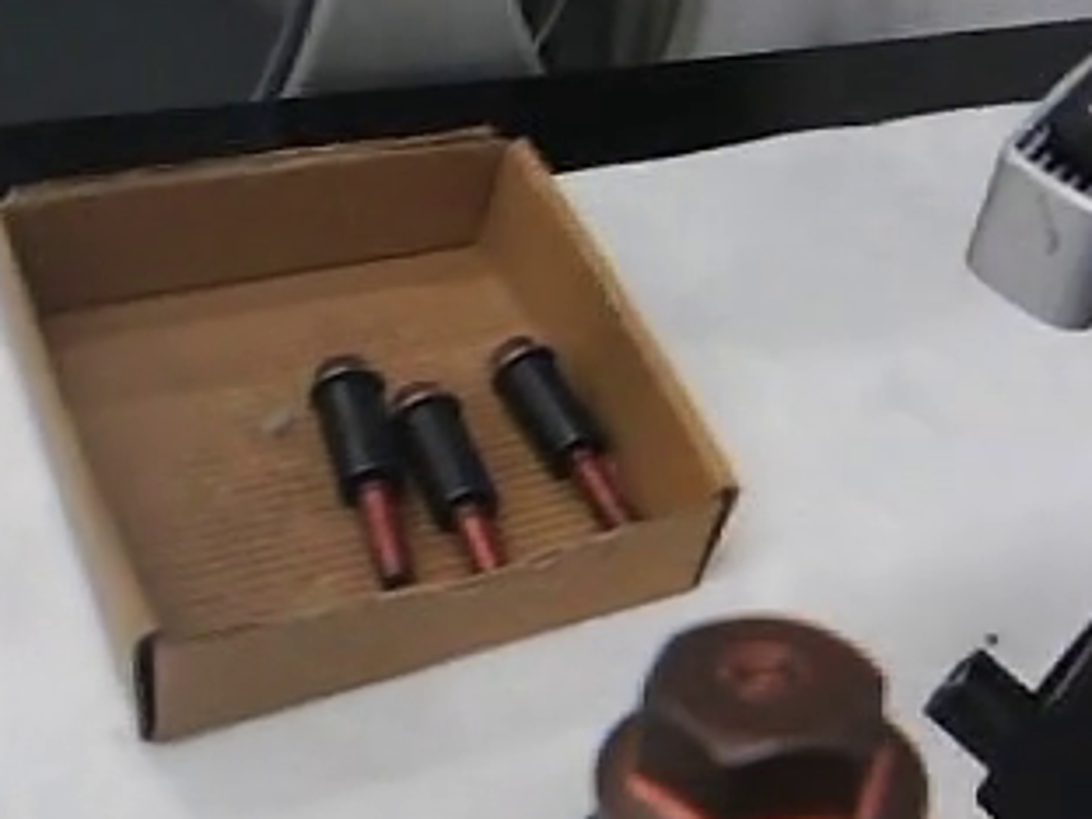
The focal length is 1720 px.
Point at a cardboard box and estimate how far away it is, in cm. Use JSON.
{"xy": [176, 302], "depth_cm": 50.6}
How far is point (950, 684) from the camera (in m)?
0.35
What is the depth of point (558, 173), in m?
0.59
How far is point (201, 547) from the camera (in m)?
0.45
